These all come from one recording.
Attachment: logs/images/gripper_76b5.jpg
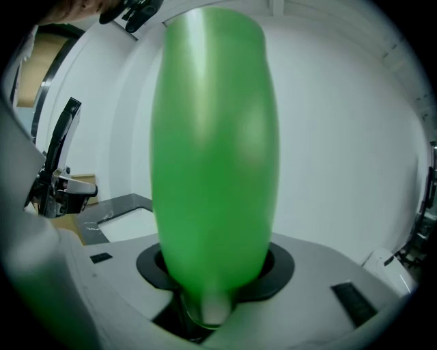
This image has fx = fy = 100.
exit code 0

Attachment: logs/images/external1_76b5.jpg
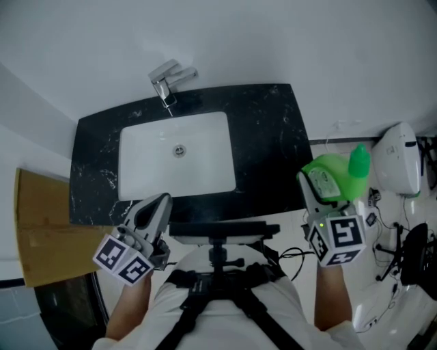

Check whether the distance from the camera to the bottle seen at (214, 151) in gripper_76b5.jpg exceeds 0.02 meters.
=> yep
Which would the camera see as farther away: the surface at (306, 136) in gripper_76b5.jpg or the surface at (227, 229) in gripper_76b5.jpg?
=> surface at (306, 136) in gripper_76b5.jpg
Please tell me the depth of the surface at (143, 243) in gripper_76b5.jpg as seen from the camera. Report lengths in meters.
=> 0.30
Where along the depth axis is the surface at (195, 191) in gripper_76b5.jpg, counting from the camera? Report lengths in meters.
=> 0.04
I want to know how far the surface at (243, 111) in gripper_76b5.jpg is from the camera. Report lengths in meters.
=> 0.04
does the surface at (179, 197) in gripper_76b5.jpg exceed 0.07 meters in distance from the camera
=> nope
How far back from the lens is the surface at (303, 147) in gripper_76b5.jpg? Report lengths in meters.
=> 0.40
